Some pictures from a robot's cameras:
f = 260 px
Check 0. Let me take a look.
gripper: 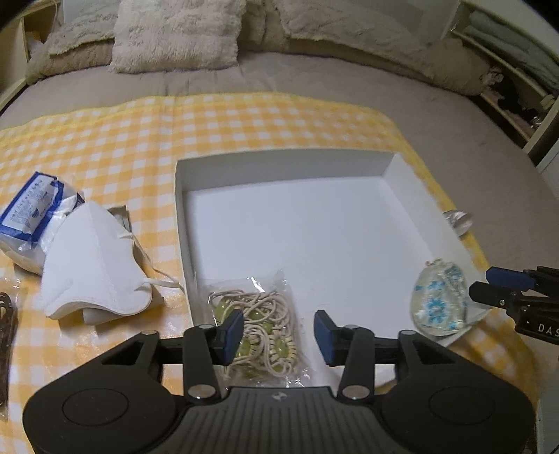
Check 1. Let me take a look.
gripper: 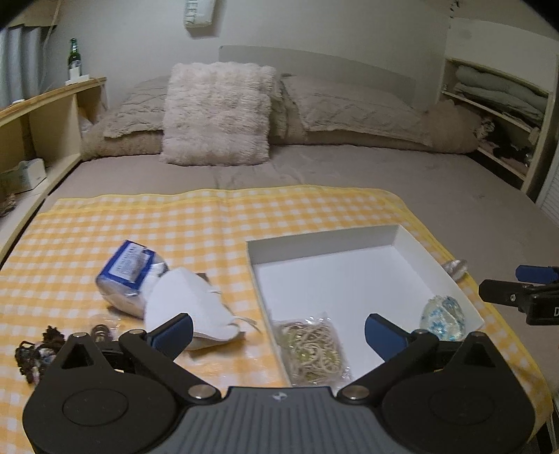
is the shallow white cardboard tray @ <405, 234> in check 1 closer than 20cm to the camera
No.
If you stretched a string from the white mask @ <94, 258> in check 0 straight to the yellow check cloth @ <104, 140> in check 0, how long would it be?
Estimated: 26.3cm.
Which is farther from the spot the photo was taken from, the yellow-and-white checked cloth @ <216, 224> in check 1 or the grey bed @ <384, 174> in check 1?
I think the grey bed.
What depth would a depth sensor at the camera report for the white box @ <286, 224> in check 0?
The camera is 30.2cm from the white box @ <286, 224> in check 0.
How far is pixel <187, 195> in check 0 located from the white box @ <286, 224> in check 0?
Looks like 12.6cm.
